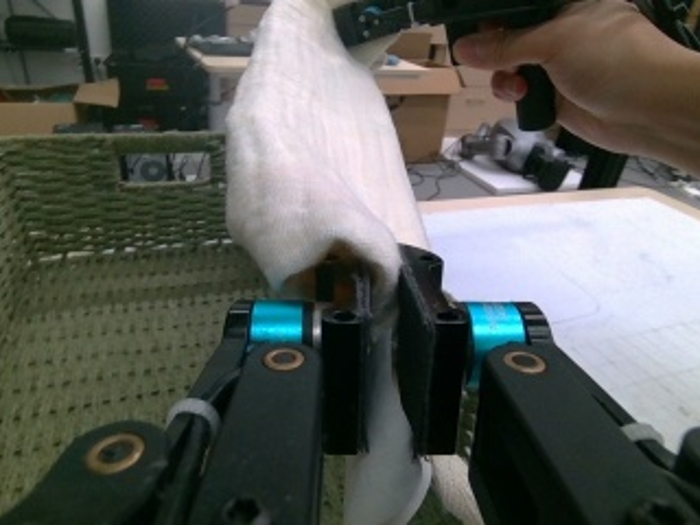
What distance is point <602, 224> from the camera at? No need to be exact.
25 inches
Which has the lower depth value, point <545, 215> or point <609, 25>?
point <609, 25>
Is point <418, 110> nearer to the camera than point <655, 125>, or the other way round?
point <655, 125>
what depth is point <51, 410> at
No need to be exact.
11 inches
Could you work out the distance between point <602, 224> and point <655, 125>? No need to be exact.
17 inches
Please tell me the depth of point <29, 414> as seen from the camera. No need to be exact.
11 inches
